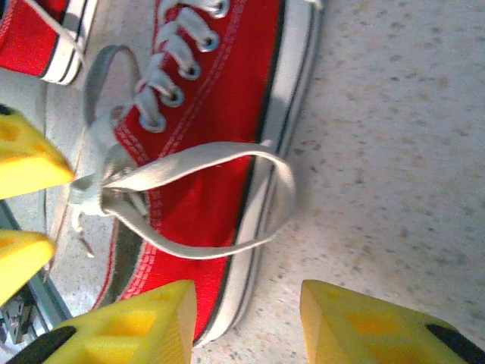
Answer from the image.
- Loading items starting from the right side of the image, is the shoe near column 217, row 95 loaded after or before the white sole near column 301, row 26?
[1] before [2] after
- [2]
- If this photo were flipped left to right, would the white sole appear to the left or right of the shoe?
[1] right [2] left
- [2]
